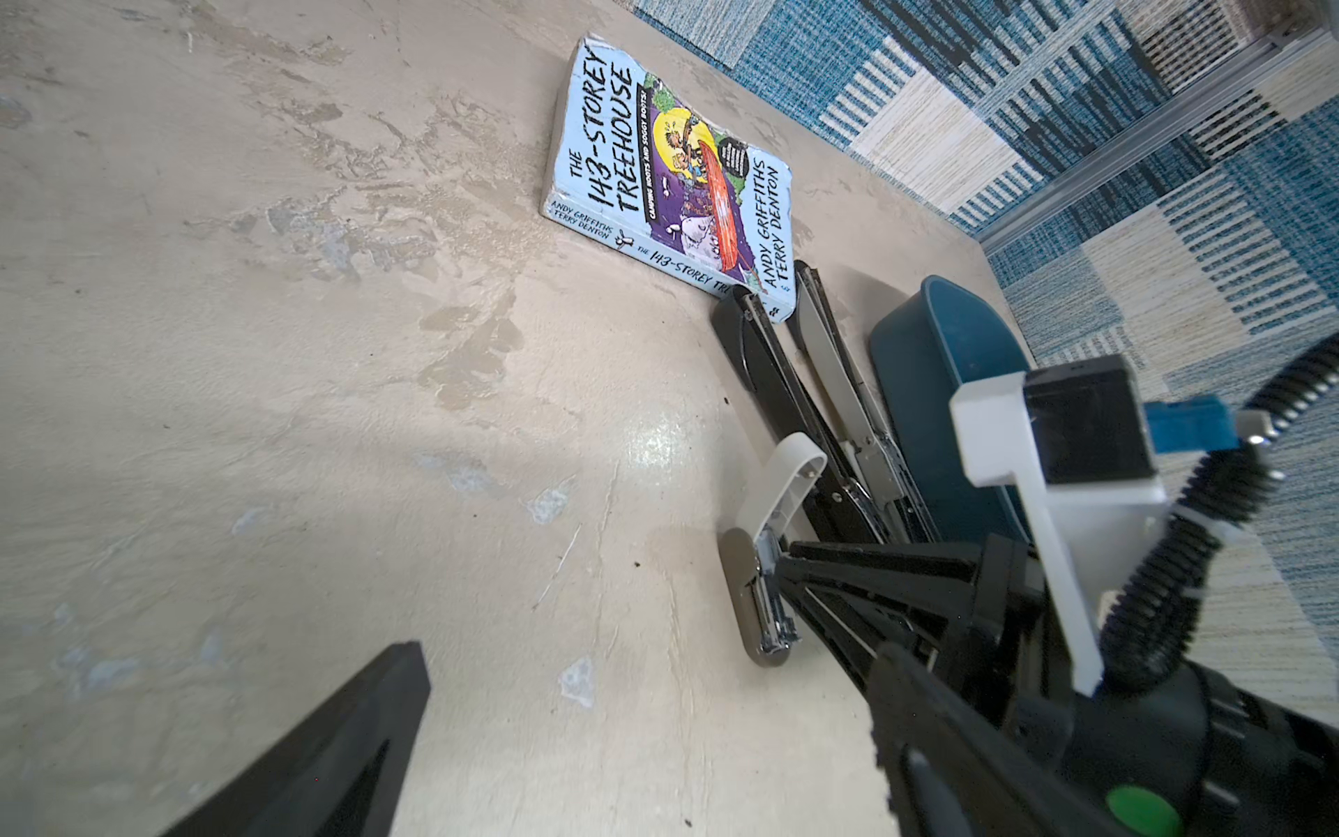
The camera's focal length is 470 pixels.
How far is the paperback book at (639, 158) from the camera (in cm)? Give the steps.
True size: about 19.6 cm
Opposite edges: (555, 119), (790, 230)
Size in the image = sqrt((790 - 555)^2 + (230 - 119)^2) = 260 px
Distance = focal length * true size / size in the image = 470 * 19.6 / 260 = 35.4 cm
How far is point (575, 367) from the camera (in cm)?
25.5
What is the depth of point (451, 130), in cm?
27.6
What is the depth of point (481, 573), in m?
0.191
